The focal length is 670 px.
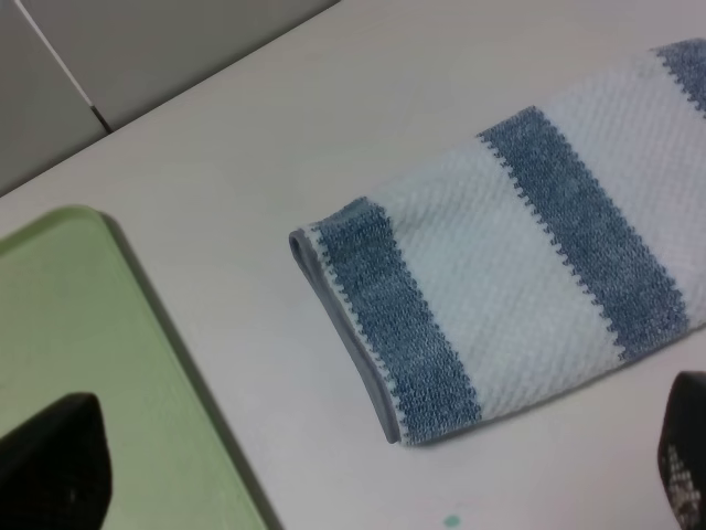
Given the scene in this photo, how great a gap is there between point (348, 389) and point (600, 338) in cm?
16.1

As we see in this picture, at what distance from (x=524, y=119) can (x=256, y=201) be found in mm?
213

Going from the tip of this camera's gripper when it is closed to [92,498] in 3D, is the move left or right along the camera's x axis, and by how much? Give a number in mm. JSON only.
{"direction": "left", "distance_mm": 38}

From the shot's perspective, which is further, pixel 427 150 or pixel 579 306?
pixel 427 150

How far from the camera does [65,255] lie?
52.5 cm

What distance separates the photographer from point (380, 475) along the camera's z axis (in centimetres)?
41.1

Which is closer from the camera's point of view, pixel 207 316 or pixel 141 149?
pixel 207 316

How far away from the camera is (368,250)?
0.45 meters

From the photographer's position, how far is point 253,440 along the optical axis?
0.43 metres

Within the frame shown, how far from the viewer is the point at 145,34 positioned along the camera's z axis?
1.786ft

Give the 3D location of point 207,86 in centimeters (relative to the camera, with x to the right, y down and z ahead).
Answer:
(-13.2, -16.1, 59.4)

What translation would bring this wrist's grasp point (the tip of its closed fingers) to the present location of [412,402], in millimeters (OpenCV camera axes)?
(29, 50, 279)

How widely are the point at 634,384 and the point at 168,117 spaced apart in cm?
42.5

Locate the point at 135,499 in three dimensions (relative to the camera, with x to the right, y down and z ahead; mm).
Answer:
(-34, 35, 102)

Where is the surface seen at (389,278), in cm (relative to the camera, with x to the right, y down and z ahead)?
(2.1, 0.6, 44.5)

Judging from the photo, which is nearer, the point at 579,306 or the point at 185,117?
the point at 579,306

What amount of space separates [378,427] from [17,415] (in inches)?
9.84

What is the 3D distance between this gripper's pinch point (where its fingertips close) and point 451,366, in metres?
0.29

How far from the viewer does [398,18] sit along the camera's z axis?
0.60 m

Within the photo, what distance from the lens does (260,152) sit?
0.55m

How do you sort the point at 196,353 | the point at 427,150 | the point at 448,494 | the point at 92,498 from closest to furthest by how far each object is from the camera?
the point at 92,498 → the point at 448,494 → the point at 196,353 → the point at 427,150

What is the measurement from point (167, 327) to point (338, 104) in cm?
23.1

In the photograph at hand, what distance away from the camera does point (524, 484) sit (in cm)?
39.7

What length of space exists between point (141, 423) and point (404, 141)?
452 millimetres

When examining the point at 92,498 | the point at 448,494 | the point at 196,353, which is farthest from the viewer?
the point at 196,353

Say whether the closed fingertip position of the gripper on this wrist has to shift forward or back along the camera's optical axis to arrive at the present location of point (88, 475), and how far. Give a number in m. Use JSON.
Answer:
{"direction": "back", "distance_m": 0.032}

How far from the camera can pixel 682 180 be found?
1.311 feet
